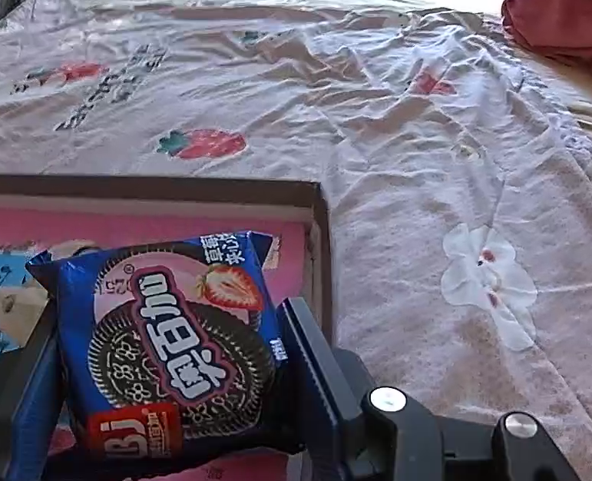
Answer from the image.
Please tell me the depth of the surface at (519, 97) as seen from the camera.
0.464 m

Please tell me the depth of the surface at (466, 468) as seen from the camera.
0.073 m

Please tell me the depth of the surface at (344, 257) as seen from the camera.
0.287 m

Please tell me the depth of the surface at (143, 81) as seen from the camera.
0.501 m

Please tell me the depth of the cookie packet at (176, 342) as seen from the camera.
0.099 m

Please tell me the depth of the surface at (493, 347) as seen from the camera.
0.222 m

